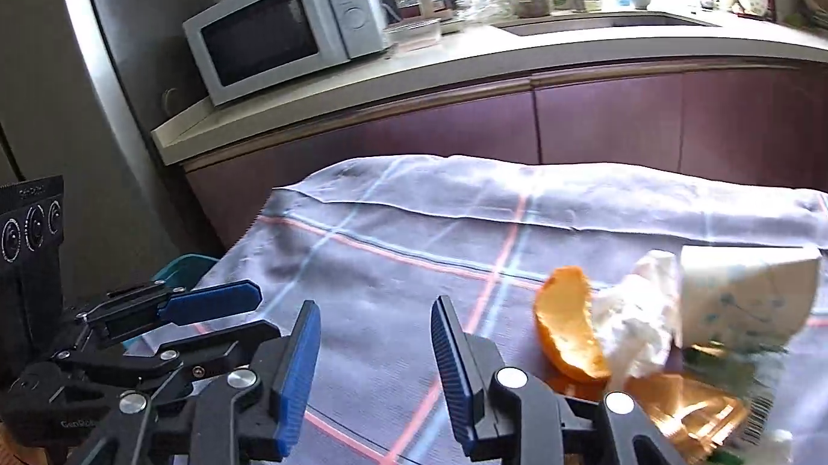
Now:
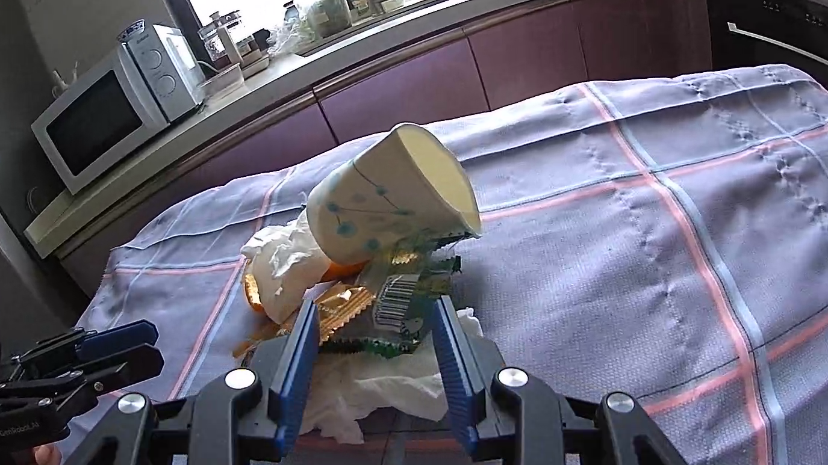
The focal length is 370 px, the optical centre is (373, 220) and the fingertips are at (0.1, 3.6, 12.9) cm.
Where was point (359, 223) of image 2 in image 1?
[723, 316]
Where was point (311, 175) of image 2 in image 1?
[578, 192]
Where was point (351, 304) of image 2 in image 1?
[730, 417]
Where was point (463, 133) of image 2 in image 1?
[732, 208]
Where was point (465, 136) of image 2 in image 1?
[737, 214]
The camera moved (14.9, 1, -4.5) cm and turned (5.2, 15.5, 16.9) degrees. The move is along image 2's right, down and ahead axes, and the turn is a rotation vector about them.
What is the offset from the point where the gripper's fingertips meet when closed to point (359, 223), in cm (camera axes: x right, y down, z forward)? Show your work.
In image 1: (723, 316)
Lens distortion: too large to triangulate
Depth by eye ≈ 18.7 cm
Right of the camera = (x - centre x) · depth / focal length = (359 - 373) · 18.7 / 370 = -0.7 cm
Down from the camera = (y - centre y) · depth / focal length = (223 - 220) · 18.7 / 370 = 0.2 cm
From the fingertips = (right, down, depth) - fingertips = (-0.7, 0.2, 18.7) - (0.1, 3.6, 12.9) = (-0.8, -3.4, 5.8) cm
If I closed now, would that point be between the fingertips? no
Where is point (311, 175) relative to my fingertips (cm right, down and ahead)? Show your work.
In image 1: (578, 192)
Lens distortion: too large to triangulate
Depth by eye ≈ 37.2 cm
Right of the camera = (x - centre x) · depth / focal length = (311 - 373) · 37.2 / 370 = -6.2 cm
Down from the camera = (y - centre y) · depth / focal length = (175 - 220) · 37.2 / 370 = -4.5 cm
From the fingertips = (right, down, depth) - fingertips = (-6.2, -4.5, 37.2) - (0.1, 3.6, 12.9) = (-6.3, -8.1, 24.3) cm
If I closed now, would that point be between the fingertips? no
